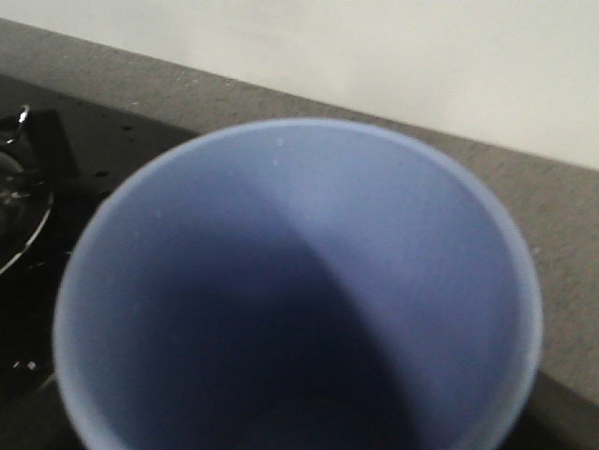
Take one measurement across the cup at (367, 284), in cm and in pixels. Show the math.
Actual size ≈ 8.7 cm
Edges: (61, 284), (538, 284)
Size in the image = 538 - 61 = 477 px
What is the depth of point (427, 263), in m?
0.12
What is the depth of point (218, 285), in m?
0.12
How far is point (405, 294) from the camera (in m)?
0.12
